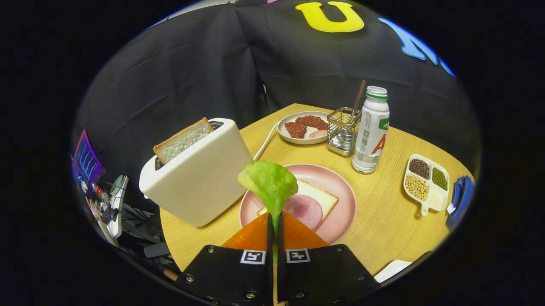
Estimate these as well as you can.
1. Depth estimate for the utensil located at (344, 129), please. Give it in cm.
Its depth is about 28.9 centimeters.
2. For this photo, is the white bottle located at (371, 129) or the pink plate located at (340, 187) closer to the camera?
The white bottle is the nearer one.
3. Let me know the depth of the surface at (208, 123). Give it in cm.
Looks like 23.7 centimeters.
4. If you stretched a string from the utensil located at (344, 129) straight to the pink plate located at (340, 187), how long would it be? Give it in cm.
Just about 15.2 centimeters.
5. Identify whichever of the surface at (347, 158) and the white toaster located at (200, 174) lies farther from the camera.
Probably the surface at (347, 158).
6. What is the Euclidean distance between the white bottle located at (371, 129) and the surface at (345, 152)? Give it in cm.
I'd say 12.4 centimeters.
